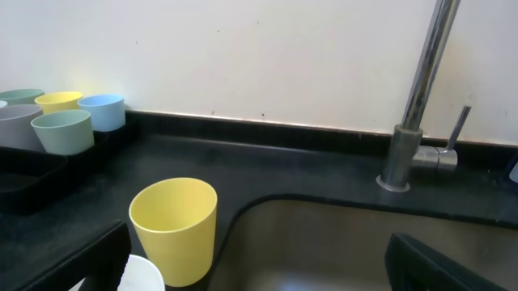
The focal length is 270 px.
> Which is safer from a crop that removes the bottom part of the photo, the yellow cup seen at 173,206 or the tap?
the tap
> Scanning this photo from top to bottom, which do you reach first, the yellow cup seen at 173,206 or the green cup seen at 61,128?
the green cup
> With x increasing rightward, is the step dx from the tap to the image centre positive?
no
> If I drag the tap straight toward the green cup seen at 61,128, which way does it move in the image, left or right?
left
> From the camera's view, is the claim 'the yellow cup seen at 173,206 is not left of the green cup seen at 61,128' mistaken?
no
